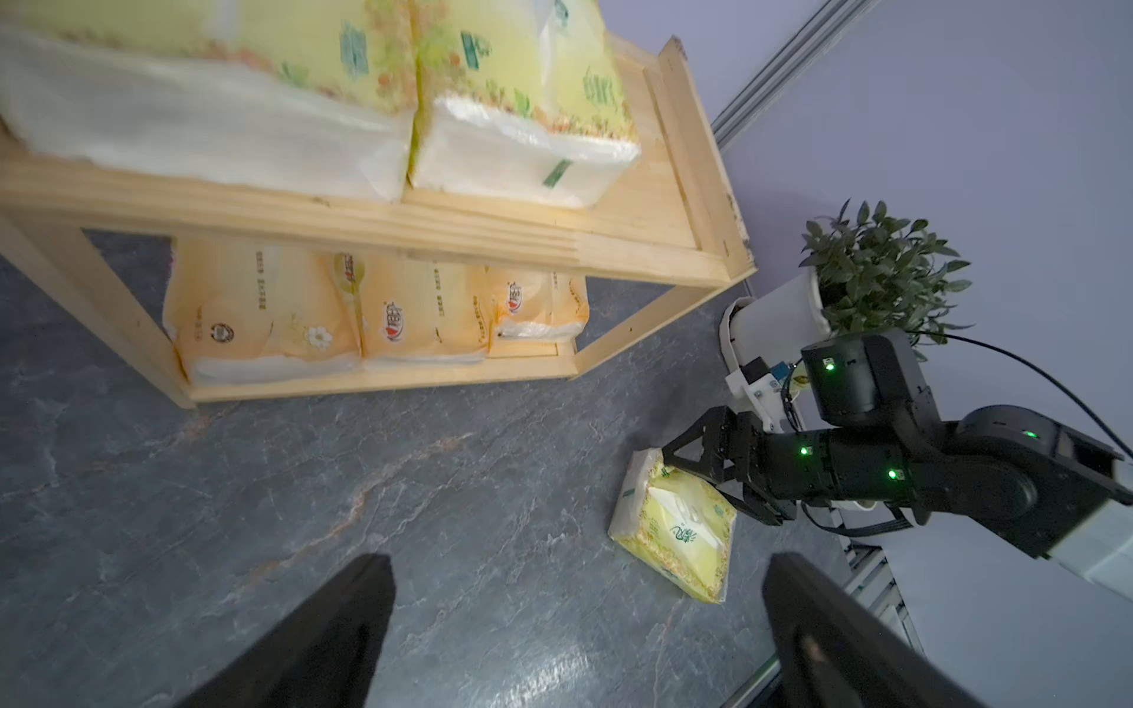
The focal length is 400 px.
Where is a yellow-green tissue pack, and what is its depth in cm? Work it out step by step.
Pixel: (674, 520)
Opposite edges: (623, 484), (729, 561)
Size in pixels = sqrt((729 - 623)^2 + (561 - 484)^2) = 131 px
Physical size ≈ 13.4 cm
Depth = focal length * physical size / size in pixels = 400 * 13.4 / 131 = 40.9 cm
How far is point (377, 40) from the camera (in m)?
0.125
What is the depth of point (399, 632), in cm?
28.3
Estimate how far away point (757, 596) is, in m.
0.461
